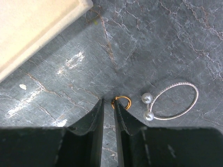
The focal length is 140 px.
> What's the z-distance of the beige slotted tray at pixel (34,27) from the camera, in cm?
10.6 centimetres.
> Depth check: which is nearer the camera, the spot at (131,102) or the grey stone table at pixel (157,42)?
The grey stone table at pixel (157,42).
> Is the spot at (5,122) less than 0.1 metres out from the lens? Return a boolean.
False
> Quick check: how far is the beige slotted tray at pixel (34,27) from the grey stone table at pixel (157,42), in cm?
10.1 centimetres.
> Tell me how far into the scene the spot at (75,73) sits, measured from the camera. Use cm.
13.3 centimetres.
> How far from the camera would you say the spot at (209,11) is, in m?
0.108 metres.
